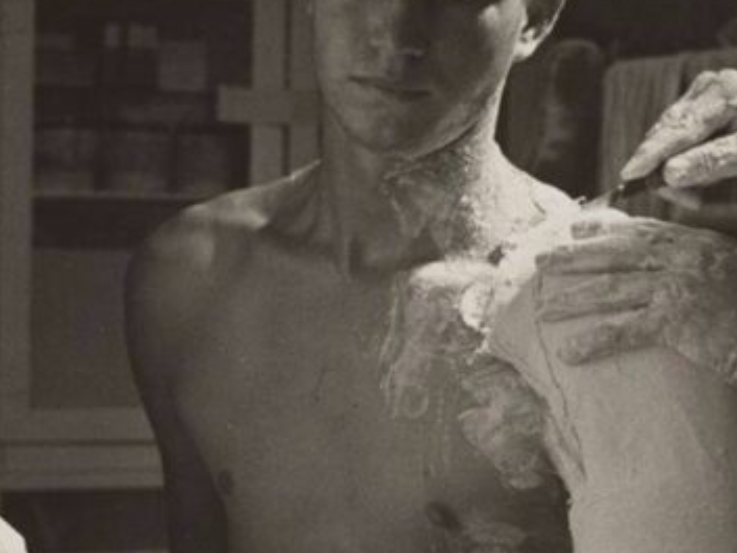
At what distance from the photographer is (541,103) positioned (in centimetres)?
139

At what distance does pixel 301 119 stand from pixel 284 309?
134 mm

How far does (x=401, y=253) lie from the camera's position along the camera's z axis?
138 centimetres

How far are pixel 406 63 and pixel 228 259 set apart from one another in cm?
20

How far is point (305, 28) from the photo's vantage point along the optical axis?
136 cm

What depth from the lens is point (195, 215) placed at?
139 cm

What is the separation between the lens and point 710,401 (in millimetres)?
1198

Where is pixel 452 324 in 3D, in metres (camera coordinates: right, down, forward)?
(0.06, 0.03, 1.34)

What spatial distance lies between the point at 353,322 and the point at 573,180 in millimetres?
187

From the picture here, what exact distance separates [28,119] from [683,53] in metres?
0.46

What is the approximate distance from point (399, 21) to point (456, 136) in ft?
0.32

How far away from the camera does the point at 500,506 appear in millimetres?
1313

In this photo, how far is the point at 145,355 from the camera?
1.40m

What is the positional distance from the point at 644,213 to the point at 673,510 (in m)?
0.19

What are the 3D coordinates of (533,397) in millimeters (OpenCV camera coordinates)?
(109, 80, 1304)

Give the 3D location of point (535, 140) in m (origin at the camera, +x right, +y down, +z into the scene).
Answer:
(0.12, -0.10, 1.40)

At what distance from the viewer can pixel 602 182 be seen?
1.39 metres

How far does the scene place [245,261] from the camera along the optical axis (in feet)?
4.61
